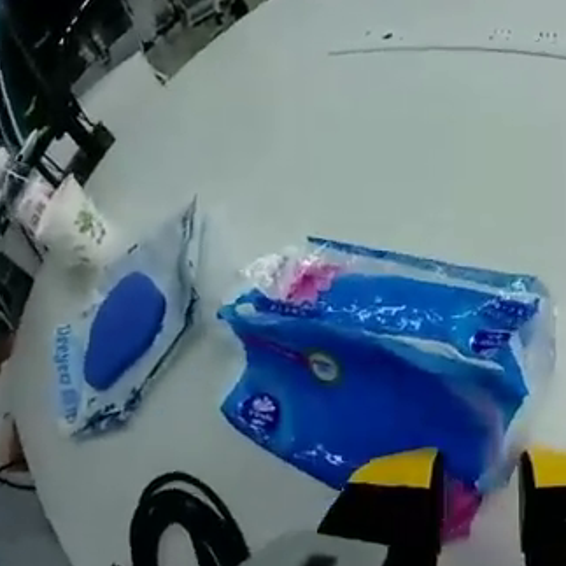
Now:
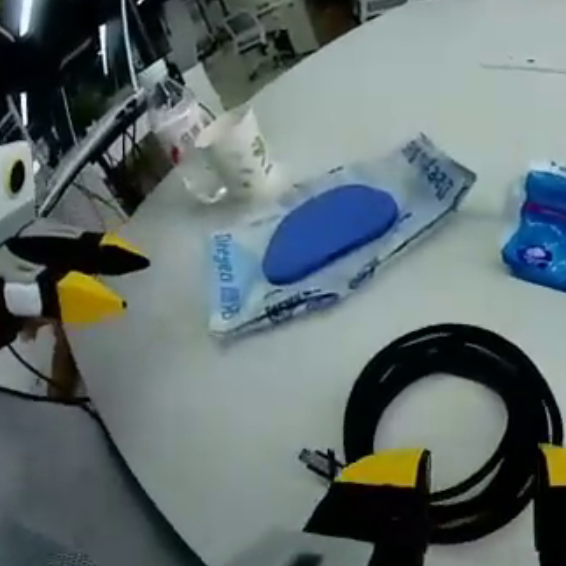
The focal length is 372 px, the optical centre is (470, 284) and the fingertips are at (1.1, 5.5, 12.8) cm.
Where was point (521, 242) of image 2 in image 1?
[247, 390]
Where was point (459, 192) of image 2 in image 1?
[189, 307]
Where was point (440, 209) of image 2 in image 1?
[180, 324]
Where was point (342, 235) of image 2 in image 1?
[128, 339]
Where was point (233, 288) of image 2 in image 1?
[72, 389]
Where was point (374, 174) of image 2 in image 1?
[159, 253]
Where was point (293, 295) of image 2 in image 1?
[100, 408]
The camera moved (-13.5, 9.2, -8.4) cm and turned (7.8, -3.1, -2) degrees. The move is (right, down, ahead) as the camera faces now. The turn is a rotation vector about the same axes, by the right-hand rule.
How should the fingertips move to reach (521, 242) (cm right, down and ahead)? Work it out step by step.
Same point in image 1: (247, 390)
Lens distortion: too large to triangulate
Estimated depth ≈ 23.4 cm
Right of the camera = (x − centre x) × depth ÷ focal length = (521 − 470) × 23.4 ÷ 372 = 3.2 cm
Down from the camera = (y − centre y) × depth ÷ focal length = (242 − 284) × 23.4 ÷ 372 = -2.6 cm
Offset = (right, down, depth) − fingertips = (3.2, -2.6, 23.4) − (1.1, 5.5, 12.8) = (2.1, -8.1, 10.6) cm
Between the fingers? no
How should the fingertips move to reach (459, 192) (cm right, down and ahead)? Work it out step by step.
Same point in image 1: (189, 307)
Lens distortion: too large to triangulate
Estimated depth ≈ 24.8 cm
Right of the camera ≈ -0.7 cm
Down from the camera ≈ -6.3 cm
Offset = (right, down, depth) − fingertips = (-0.7, -6.3, 24.8) − (1.1, 5.5, 12.8) = (-1.8, -11.8, 12.0) cm
Between the fingers? no
